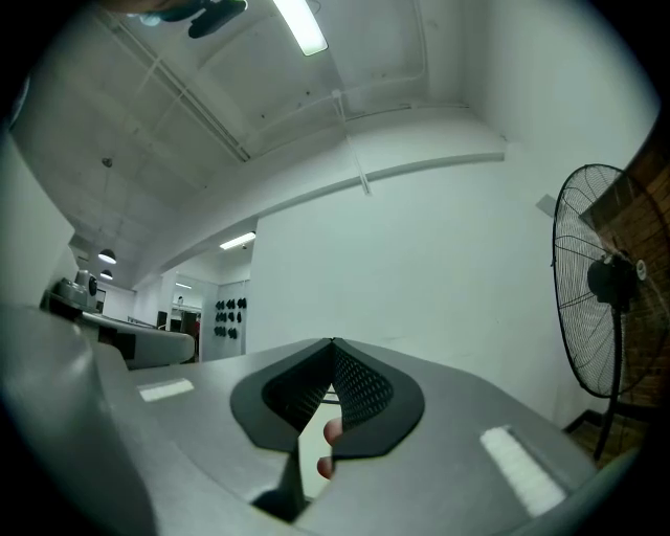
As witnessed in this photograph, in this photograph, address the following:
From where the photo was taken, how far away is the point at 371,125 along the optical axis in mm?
1252

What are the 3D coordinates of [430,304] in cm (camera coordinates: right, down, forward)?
(46.1, 20.0, 69.2)

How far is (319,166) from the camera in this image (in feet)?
4.105

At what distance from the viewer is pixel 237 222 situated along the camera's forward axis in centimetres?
139.9

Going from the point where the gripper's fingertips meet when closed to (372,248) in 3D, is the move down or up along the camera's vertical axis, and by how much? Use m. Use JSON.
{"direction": "up", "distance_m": 0.136}

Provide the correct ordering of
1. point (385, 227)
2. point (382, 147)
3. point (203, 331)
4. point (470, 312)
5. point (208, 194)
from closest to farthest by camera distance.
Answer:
point (470, 312), point (385, 227), point (382, 147), point (208, 194), point (203, 331)

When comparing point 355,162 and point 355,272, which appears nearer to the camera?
point 355,272

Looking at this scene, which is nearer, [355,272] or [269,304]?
[355,272]

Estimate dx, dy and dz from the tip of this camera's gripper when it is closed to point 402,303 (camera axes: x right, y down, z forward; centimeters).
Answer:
(33.8, 14.6, 63.5)

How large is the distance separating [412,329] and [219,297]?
4564 mm

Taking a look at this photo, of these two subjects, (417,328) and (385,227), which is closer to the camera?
(417,328)

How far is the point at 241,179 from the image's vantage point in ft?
5.710

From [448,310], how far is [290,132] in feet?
7.740

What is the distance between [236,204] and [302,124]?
48.68 inches

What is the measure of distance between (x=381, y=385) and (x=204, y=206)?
2.921 meters

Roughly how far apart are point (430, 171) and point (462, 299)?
0.882 meters

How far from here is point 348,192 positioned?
109.6 cm

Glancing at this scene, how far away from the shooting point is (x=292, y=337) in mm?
870

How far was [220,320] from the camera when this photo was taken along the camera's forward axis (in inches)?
131.12

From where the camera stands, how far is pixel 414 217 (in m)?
0.867

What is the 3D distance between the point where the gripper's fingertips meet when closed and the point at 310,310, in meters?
0.828

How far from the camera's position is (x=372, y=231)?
0.926m

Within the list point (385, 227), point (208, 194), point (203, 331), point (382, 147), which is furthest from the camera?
point (203, 331)

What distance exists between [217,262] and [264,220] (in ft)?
12.111

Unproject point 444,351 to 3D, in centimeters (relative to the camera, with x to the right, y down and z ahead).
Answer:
(50.5, 41.2, 59.7)

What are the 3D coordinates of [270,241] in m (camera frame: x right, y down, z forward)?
(-0.520, -0.173, 1.196)

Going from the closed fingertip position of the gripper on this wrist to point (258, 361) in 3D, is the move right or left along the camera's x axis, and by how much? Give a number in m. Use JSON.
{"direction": "left", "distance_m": 0.033}
